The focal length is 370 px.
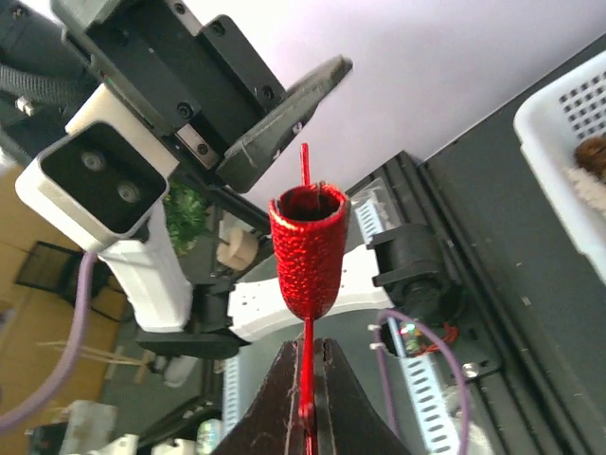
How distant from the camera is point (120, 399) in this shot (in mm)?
2657

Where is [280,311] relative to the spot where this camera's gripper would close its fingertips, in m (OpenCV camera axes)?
(-0.023, 0.056, 0.305)

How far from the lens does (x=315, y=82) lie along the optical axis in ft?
0.49

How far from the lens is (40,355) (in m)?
2.86

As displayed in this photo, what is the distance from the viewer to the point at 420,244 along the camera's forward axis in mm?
392

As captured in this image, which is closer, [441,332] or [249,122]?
[249,122]

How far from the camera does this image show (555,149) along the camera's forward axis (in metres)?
0.41

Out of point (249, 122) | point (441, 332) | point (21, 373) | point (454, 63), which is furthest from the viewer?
point (21, 373)

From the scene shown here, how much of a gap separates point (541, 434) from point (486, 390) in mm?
61

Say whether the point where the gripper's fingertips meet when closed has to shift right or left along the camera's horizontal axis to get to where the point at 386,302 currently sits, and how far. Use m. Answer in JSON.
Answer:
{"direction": "right", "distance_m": 0.093}

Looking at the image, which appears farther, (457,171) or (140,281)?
(457,171)

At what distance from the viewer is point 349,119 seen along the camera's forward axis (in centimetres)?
62.7

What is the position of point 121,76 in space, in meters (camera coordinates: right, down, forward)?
(-0.078, -0.066, 0.160)

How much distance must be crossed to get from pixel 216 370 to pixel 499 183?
637 millimetres

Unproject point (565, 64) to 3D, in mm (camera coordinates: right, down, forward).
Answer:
(418, -257, 575)

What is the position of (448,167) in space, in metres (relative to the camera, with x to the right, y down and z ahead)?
(0.240, -0.099, 0.595)

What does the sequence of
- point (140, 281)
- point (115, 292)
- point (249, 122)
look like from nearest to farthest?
point (249, 122) < point (140, 281) < point (115, 292)

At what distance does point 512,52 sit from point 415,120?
0.565 feet

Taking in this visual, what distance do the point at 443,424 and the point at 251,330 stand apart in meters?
0.24

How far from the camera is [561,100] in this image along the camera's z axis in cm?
40.6

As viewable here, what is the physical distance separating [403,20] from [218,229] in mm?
596

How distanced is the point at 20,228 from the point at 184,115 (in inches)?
146.43

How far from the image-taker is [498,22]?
53.5 cm

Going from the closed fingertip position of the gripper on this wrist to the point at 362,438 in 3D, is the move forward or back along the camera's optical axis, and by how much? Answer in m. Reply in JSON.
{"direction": "back", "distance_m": 0.043}

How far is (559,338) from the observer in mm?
381

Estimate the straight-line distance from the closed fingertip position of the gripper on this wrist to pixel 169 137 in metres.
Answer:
0.14

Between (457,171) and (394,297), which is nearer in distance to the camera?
(394,297)
